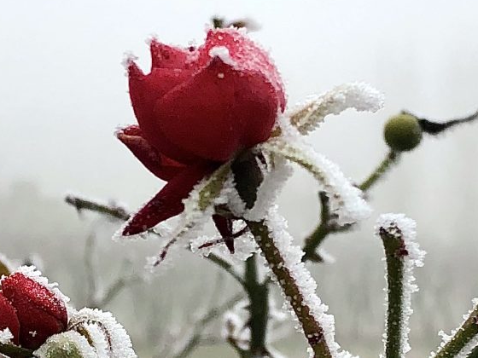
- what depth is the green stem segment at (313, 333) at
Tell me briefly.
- 0.348 m or so.
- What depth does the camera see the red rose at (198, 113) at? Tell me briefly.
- Around 0.345 m.
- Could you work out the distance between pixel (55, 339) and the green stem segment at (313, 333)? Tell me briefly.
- Just about 0.079 m.
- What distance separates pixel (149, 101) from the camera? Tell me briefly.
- The camera is 0.354 m from pixel (149, 101).
